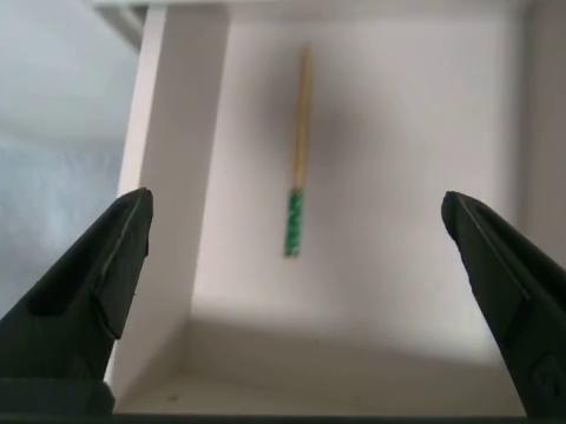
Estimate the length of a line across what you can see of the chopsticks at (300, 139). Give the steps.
True span ≈ 22.1 cm
Opposite edges: (290, 257), (309, 50)
Apparent span = √((309 − 290)² + (257 − 50)²) = 208 px
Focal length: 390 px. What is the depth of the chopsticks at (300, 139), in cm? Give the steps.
Distance = focal length × true span ÷ apparent span = 390 × 22.1 ÷ 208 = 41.4 cm
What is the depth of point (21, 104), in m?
0.50
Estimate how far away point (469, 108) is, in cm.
38.1
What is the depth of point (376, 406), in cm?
37.5
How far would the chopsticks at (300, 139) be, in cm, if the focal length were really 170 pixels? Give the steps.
Distance = focal length × true span ÷ apparent span = 170 × 22.1 ÷ 208 = 18.1 cm
